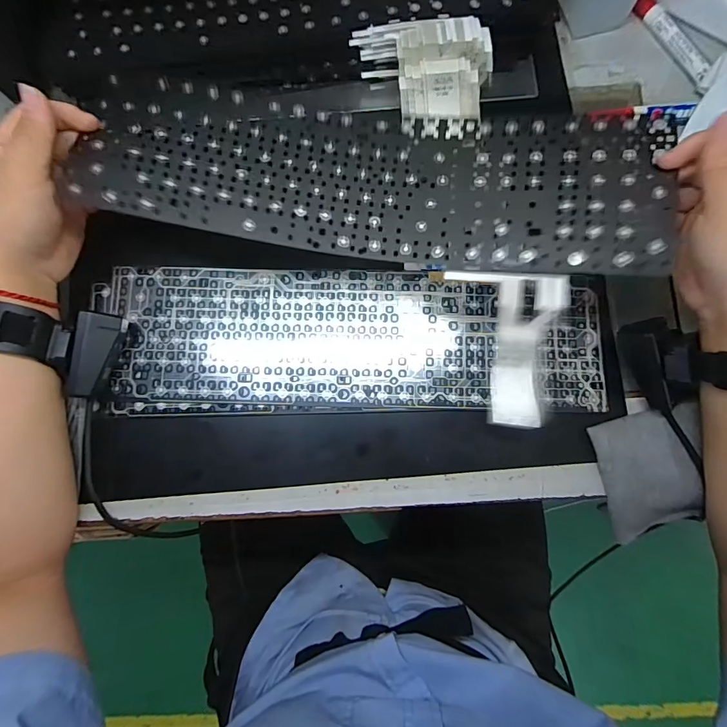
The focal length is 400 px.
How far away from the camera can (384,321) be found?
0.35 m

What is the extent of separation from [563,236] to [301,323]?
21.4 cm

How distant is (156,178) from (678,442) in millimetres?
465

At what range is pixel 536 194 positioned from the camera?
29.1 cm

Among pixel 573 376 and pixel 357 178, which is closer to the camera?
pixel 357 178

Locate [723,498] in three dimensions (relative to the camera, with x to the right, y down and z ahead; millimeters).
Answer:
(284, 107, 318)

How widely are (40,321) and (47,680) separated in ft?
0.76

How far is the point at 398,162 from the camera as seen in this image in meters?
0.31

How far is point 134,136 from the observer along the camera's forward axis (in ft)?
0.97

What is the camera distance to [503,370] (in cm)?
26.7

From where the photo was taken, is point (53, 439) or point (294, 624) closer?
point (53, 439)

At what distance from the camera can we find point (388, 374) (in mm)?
347

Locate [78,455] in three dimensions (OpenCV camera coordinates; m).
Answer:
(-0.234, 0.076, 0.330)

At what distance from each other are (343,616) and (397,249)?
417mm

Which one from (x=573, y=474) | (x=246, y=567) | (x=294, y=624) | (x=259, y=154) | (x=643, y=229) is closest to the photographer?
(x=643, y=229)

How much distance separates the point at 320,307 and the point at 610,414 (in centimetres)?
26.4

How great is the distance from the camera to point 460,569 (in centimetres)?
57.1

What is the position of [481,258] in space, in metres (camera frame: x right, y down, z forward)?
(0.086, -0.076, 0.293)

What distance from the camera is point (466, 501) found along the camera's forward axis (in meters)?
0.34

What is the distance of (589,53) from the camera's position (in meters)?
0.40

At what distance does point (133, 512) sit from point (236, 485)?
0.09 meters

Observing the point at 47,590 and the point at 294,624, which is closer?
the point at 47,590

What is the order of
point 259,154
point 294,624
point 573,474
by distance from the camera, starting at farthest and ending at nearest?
point 294,624
point 573,474
point 259,154
